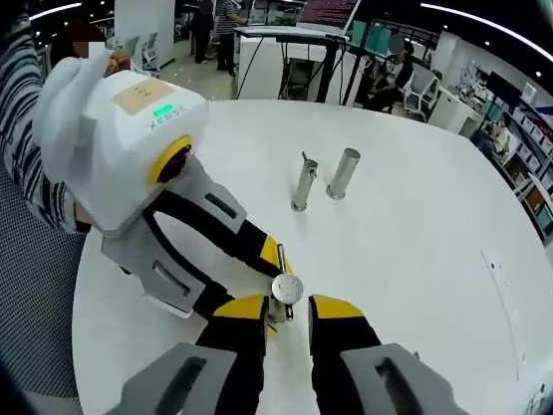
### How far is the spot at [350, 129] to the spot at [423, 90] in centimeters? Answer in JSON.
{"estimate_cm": 253.0}

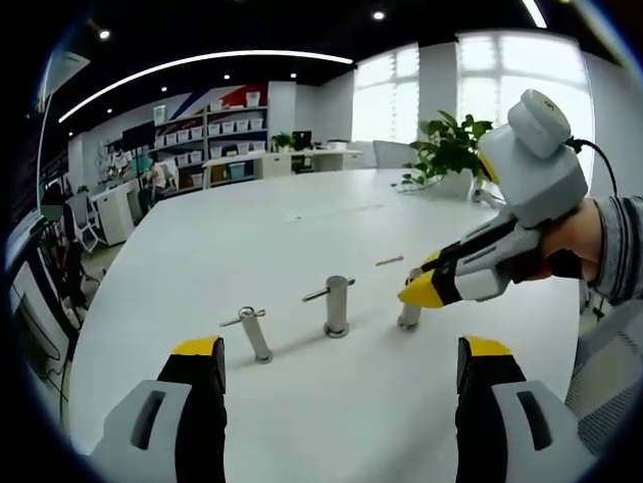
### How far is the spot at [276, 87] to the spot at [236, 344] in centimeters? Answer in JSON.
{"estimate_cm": 590.4}

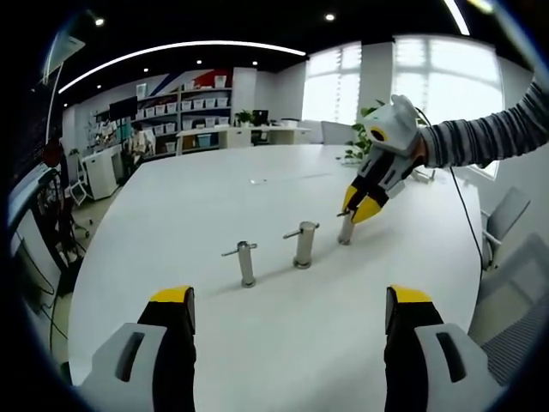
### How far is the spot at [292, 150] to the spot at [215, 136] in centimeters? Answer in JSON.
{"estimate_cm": 398.7}

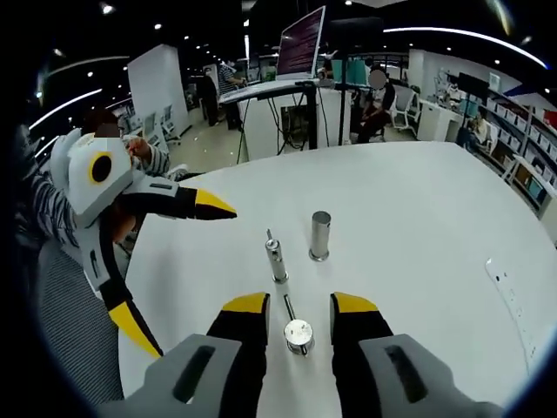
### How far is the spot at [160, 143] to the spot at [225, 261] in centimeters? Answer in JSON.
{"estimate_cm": 310.3}

